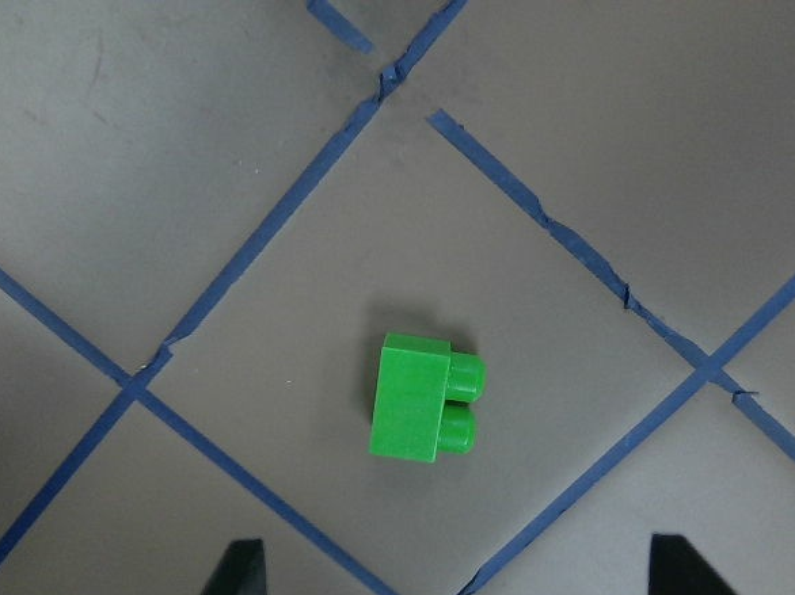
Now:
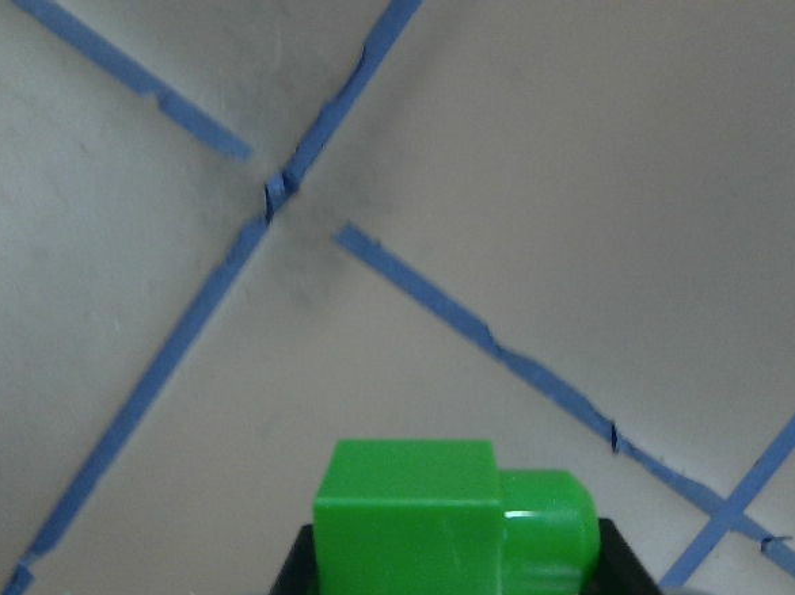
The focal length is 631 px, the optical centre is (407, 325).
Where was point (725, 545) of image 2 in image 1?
[703, 393]
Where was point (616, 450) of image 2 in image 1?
[627, 307]
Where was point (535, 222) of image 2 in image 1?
[584, 120]
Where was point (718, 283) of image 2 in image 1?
[723, 182]
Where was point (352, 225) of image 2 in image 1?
[442, 111]
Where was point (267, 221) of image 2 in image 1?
[379, 102]
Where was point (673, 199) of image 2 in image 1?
[695, 111]
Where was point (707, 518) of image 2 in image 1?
[692, 369]
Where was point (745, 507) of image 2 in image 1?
[724, 364]
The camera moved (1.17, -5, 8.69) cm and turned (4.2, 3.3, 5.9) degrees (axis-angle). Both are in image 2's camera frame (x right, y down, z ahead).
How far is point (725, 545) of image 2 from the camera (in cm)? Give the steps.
Match in image 1: (703, 393)
Lens distortion: small
Without the rotation = (703, 393) rotated by (-4.2, -3.3, -5.9) degrees = (670, 409)
Shift in y = 409 − 545 = -136 px
Pixels from centre = 409 − 325 = 84 px
Depth = (focal length × move down − pixels from centre × move ahead) / shift = (631 × (-5) − 84 × 8.69) / (-136) = (-3155 − 729.96) / (-136) = -3884.96 / (-136) = 28.6 cm
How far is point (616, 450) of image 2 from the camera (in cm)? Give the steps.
Match in image 1: (627, 307)
Lens distortion: small
Without the rotation = (627, 307) rotated by (-4.2, -3.3, -5.9) degrees = (586, 333)
Shift in y = 333 − 450 = -117 px
Pixels from centre = 333 − 325 = 8 px
Depth = (focal length × move down − pixels from centre × move ahead) / shift = (631 × (-5) − 8 × 8.69) / (-117) = (-3155 − 69.52) / (-117) = -3224.52 / (-117) = 27.6 cm
